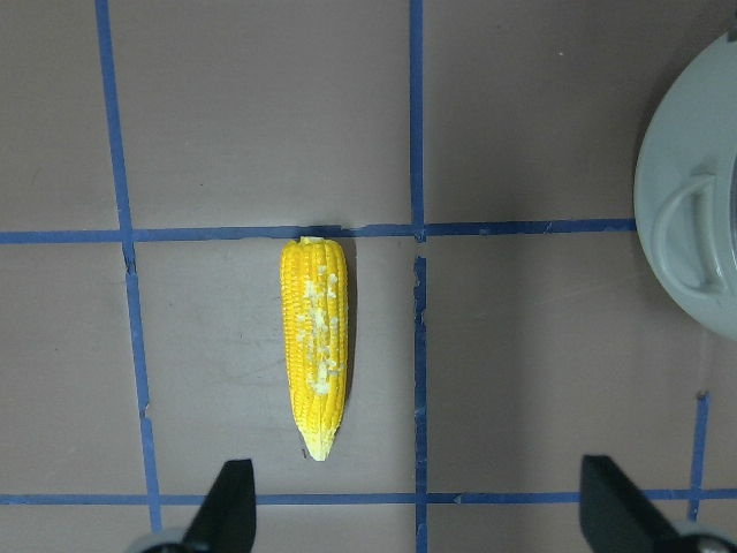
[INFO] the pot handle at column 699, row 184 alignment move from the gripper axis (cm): right 17, up 9
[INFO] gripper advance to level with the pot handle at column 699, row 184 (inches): 6
